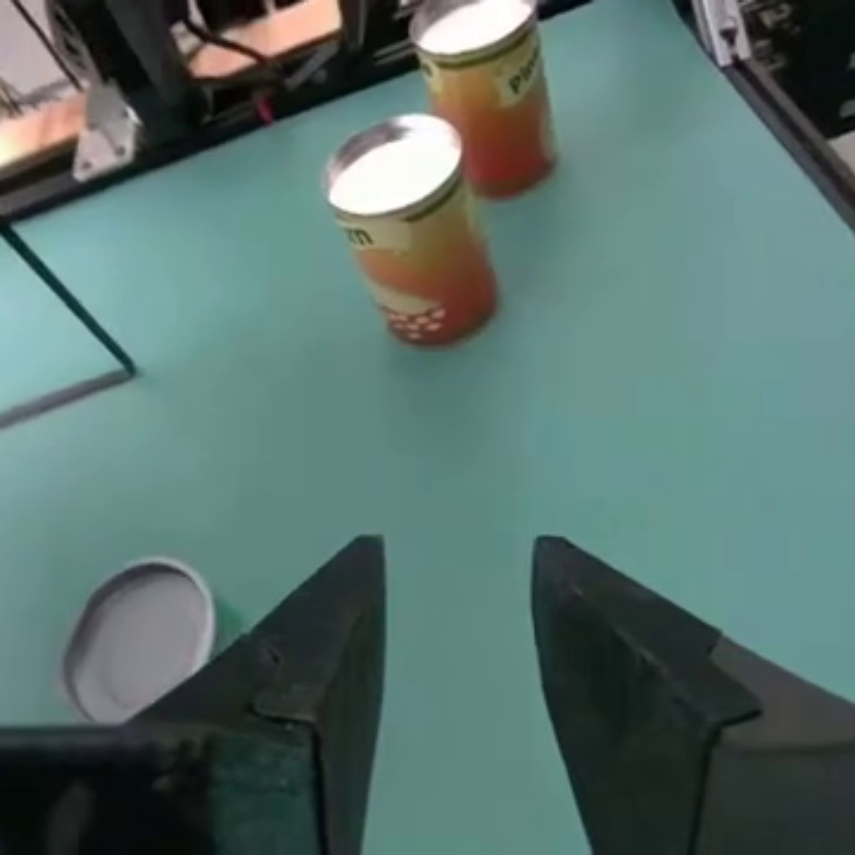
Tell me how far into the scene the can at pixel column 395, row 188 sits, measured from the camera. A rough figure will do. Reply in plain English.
The z-distance from the camera to the can at pixel column 395, row 188 is 14 inches.

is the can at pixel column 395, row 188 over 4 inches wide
nope

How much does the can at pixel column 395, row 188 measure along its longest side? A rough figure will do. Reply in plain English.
Lengthwise, the can at pixel column 395, row 188 comes in at around 4 inches.

